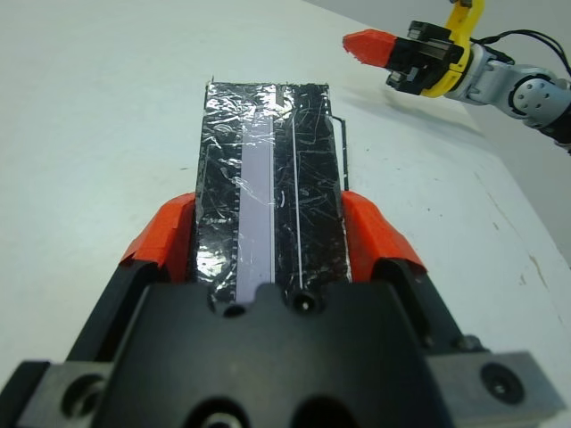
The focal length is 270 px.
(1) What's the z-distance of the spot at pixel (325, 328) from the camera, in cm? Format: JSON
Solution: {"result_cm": 5.1}
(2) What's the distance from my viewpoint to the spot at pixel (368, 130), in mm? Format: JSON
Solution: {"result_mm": 260}
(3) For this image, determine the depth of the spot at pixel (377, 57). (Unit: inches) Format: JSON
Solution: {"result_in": 10.6}
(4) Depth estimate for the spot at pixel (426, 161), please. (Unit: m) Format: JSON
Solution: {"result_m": 0.248}
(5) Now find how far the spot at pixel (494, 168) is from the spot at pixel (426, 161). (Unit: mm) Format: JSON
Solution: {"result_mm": 95}
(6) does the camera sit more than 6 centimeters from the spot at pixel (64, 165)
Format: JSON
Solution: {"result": true}
